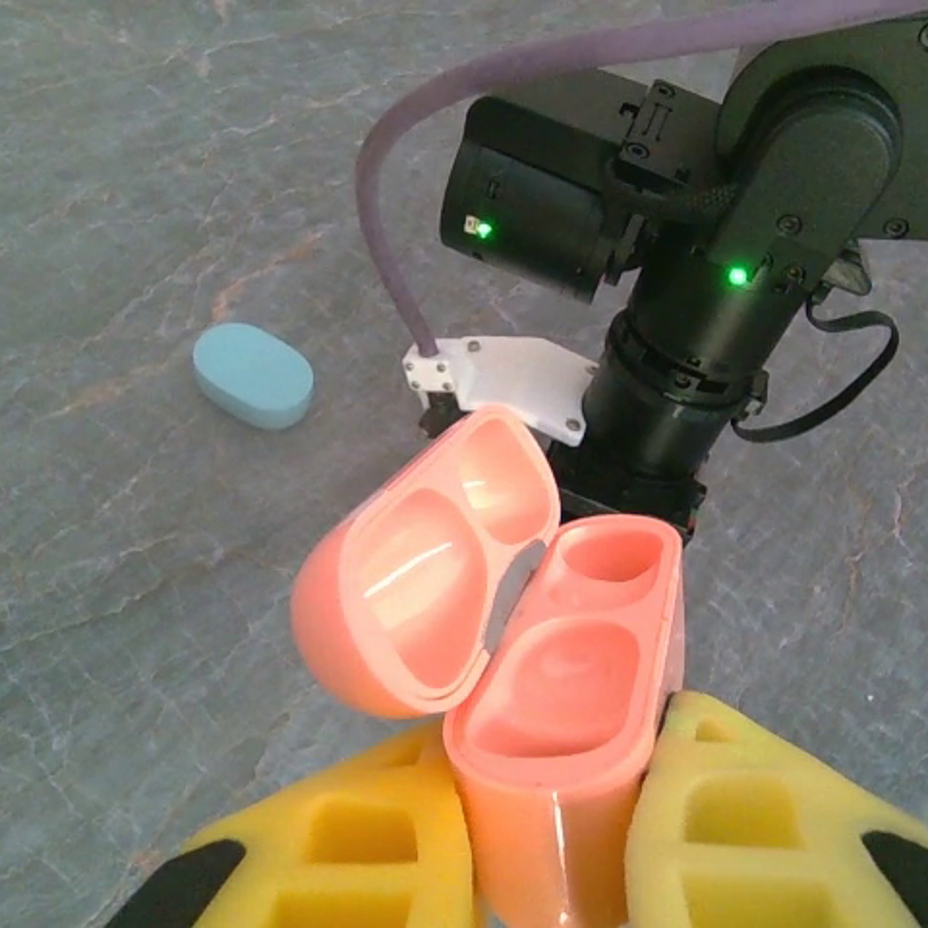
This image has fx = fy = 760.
Question: The open pink charging case near (553, 716) is the target. Which way does the light blue case near (252, 376) have to move in the image to reach it, right or left?
Answer: right

Question: Answer up or down. In the frame, which way is the open pink charging case near (553, 716) from the light blue case near (252, 376)?
Answer: down

Question: In the wrist camera image, does the light blue case near (252, 376) need to be moved right or left to be at the salmon-pink case near (563, 754)?
Answer: right

Question: In camera depth, does carrying the light blue case near (252, 376) to the open pink charging case near (553, 716) take it farther from the lens or closer to the lens?
Answer: closer

Question: Is the light blue case near (252, 376) thinner than 40 millimeters across?
Answer: no

Question: Determine whether the salmon-pink case near (563, 754) is down or up from the light blue case near (252, 376) in the image.
Answer: down

